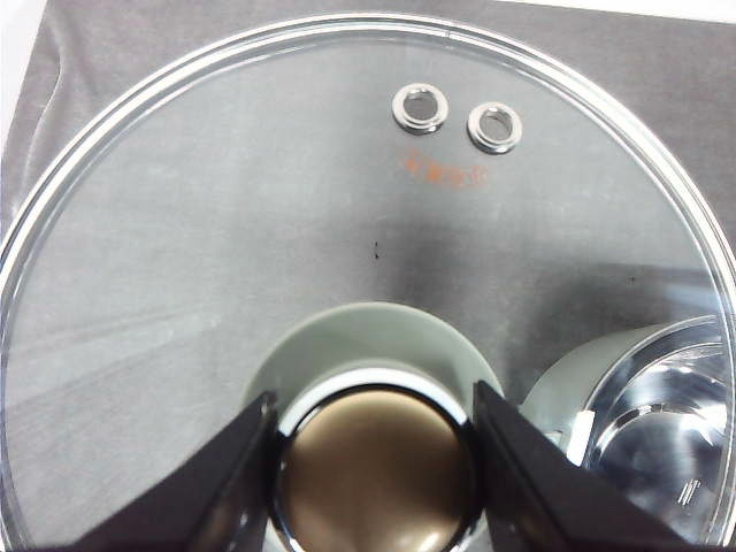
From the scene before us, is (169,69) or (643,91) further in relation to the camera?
(643,91)

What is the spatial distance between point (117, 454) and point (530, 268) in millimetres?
386

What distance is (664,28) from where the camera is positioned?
22.15 inches

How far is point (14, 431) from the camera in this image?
425 mm

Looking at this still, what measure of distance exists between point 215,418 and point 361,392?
1.272 feet

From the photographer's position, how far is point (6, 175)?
1.608 ft

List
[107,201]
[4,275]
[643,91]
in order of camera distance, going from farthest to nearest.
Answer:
1. [643,91]
2. [107,201]
3. [4,275]

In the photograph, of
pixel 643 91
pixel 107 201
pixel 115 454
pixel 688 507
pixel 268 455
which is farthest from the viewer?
pixel 643 91

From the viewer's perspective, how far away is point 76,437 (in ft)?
1.40

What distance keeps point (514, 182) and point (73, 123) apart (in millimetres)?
431

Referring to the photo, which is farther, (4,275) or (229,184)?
(229,184)

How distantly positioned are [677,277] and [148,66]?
1.811ft

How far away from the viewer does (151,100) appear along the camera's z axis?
17.8 cm

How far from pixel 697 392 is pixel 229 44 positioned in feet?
1.31

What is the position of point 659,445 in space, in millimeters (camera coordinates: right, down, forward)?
(214, 132, 407)

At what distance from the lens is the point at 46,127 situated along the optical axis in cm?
50.5

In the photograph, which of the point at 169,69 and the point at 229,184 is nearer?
the point at 169,69

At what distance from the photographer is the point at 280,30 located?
19.8 centimetres

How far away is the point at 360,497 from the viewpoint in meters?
0.08

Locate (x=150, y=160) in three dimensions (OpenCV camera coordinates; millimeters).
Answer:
(-221, -109, 499)

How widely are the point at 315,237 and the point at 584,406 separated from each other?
0.28 meters

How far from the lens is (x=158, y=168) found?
497mm

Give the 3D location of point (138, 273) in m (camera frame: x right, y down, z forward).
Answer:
(-0.218, -0.002, 0.468)
